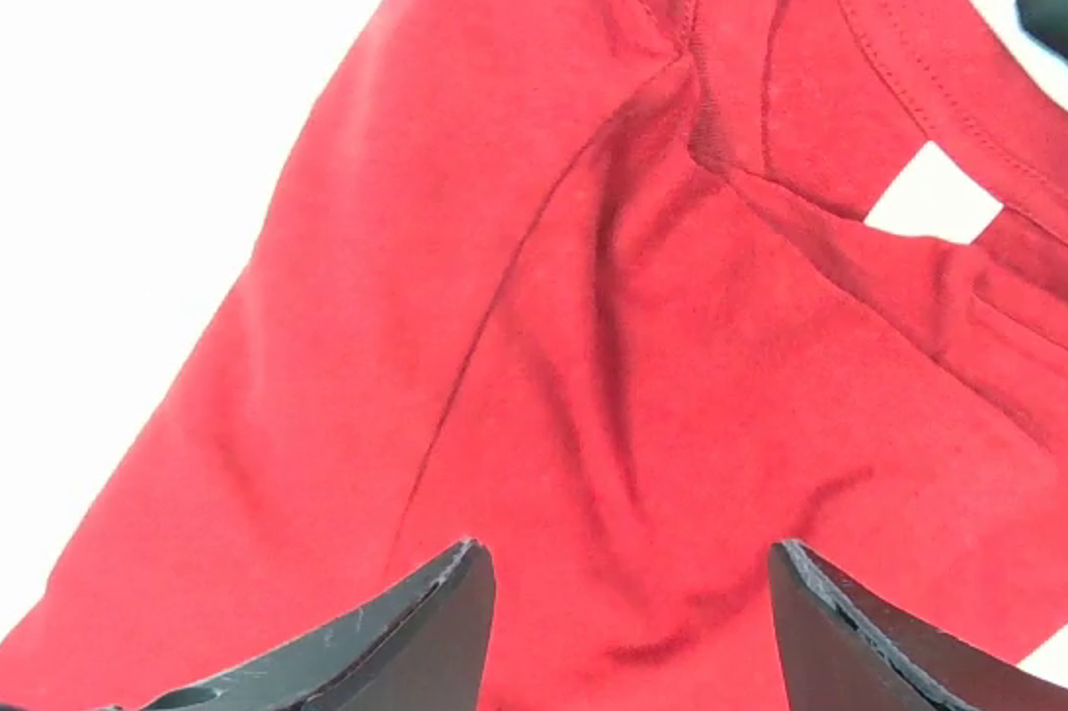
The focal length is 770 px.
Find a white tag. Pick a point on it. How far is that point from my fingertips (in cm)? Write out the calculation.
Where the fingertips would meet: at (627, 558), depth ≈ 14.9 cm
White tag: at (934, 190), depth ≈ 19.8 cm
Forward = object depth - fingertip depth = 19.8 - 14.9 = 4.9 cm
Right of the fingertips ≈ 7.9 cm
Down from the fingertips ≈ -8.9 cm
Total distance = sqrt(forward^2 + right^2 + down^2) = sqrt(4.9^2 + 7.9^2 + (-8.9)^2) = 12.9 cm
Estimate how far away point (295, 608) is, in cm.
23.1
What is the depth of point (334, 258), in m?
0.19
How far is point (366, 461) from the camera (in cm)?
20.9
